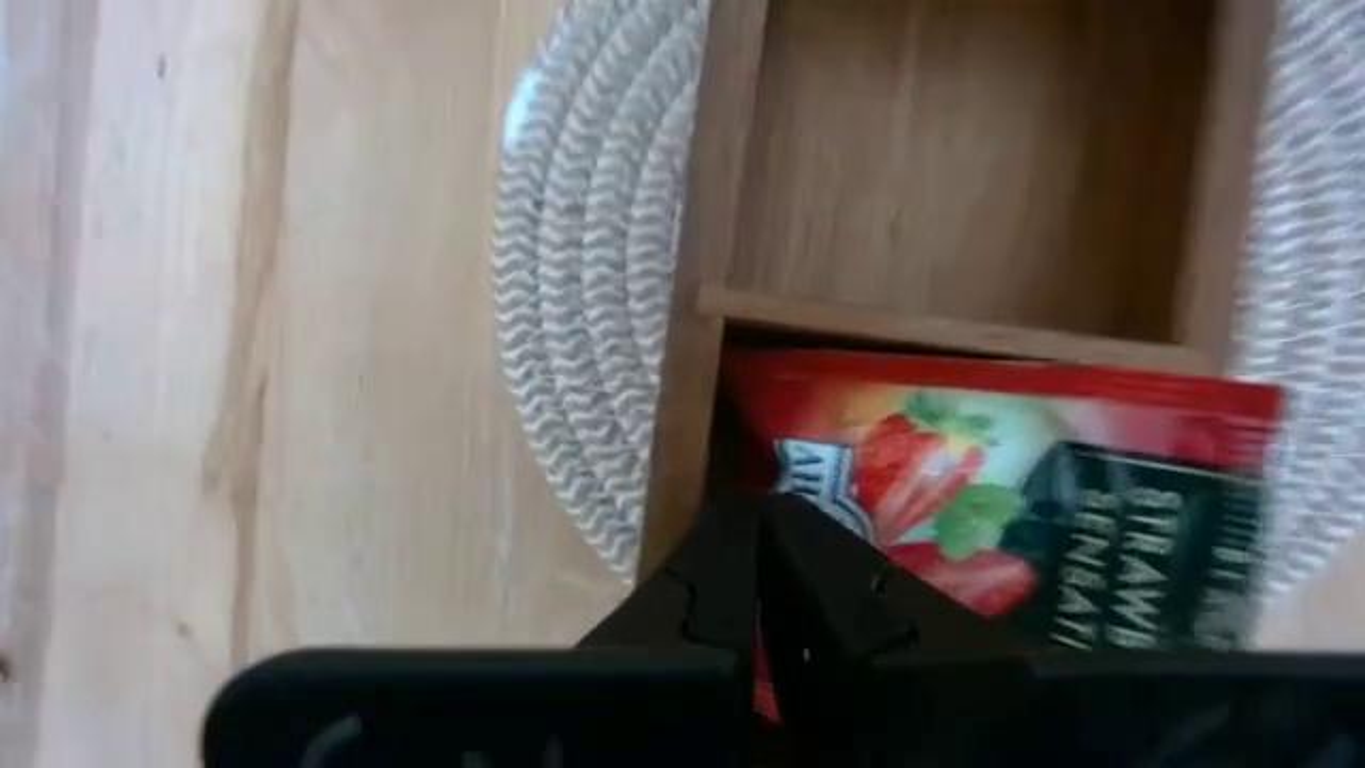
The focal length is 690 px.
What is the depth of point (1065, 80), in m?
0.119
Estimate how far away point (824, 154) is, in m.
0.118
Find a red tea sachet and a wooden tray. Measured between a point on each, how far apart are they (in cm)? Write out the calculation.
Red tea sachet: at (1003, 513), depth ~ 9.1 cm
Wooden tray: at (971, 158), depth ~ 11.9 cm
Difference in the image plane ~ 5.7 cm
Depth difference = 11.9 - 9.1 = 2.8 cm
Straight-line distance = sqrt(difference in the image plane**2 + depth difference**2) = sqrt(5.7**2 + 2.8**2) = 6.4 cm
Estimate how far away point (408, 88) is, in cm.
15.9
